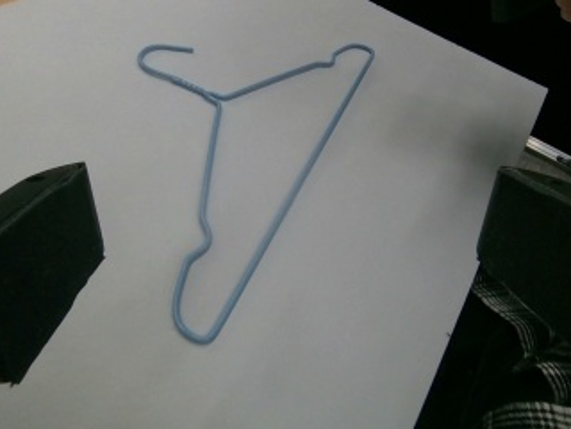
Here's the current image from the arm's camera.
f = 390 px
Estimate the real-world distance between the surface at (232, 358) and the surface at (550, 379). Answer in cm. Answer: 20.6 centimetres
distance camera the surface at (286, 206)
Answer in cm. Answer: 30.2 centimetres
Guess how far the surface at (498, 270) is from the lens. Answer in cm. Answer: 8.8 centimetres
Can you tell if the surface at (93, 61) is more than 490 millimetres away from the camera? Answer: No
